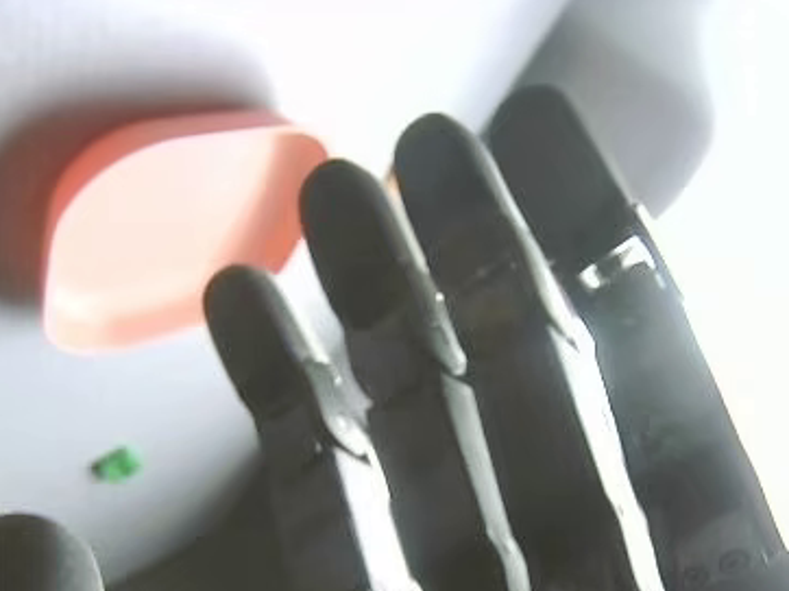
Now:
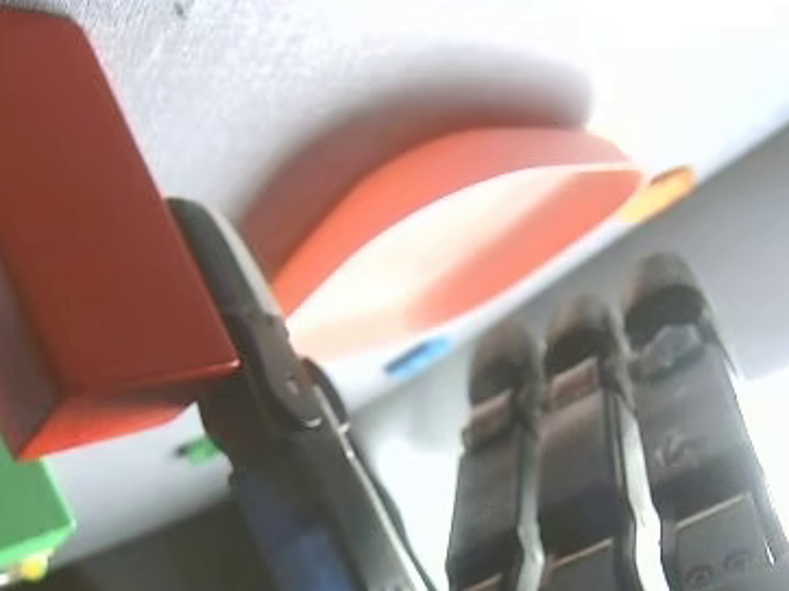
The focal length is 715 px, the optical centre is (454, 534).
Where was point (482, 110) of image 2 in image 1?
[144, 109]
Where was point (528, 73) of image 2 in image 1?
[162, 73]
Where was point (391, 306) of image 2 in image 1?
[190, 294]
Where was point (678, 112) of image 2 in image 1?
[370, 85]
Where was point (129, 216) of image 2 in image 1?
out of view
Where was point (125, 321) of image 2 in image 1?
out of view
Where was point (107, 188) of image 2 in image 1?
out of view
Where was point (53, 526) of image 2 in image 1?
out of view
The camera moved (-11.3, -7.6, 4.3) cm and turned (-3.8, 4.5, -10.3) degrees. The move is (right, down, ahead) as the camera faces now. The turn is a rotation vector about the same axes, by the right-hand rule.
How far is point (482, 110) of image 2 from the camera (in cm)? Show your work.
In image 1: (144, 109)
Lens distortion: small
Without the rotation = (144, 109) rotated by (3.8, -4.5, 10.3) degrees = (152, -33)
Parallax in x = 152 − 482 = -330 px
Pixels from centre = 152 − 454 = -302 px
Depth = (focal length × move right − pixels from centre × move ahead) / parallax = (715 × (-11.3) − (-302) × 4.3) / (-330) = (-8079.5 − (-1298.6)) / (-330) = -6780.9 / (-330) = 20.5 cm
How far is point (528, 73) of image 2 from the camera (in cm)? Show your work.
In image 1: (162, 73)
Lens distortion: small
Without the rotation = (162, 73) rotated by (3.8, -4.5, 10.3) degrees = (178, -69)
Parallax in x = 178 − 528 = -350 px
Pixels from centre = 178 − 454 = -276 px
Depth = (focal length × move right − pixels from centre × move ahead) / parallax = (715 × (-11.3) − (-276) × 4.3) / (-350) = (-8079.5 − (-1186.8)) / (-350) = -6892.7 / (-350) = 19.7 cm
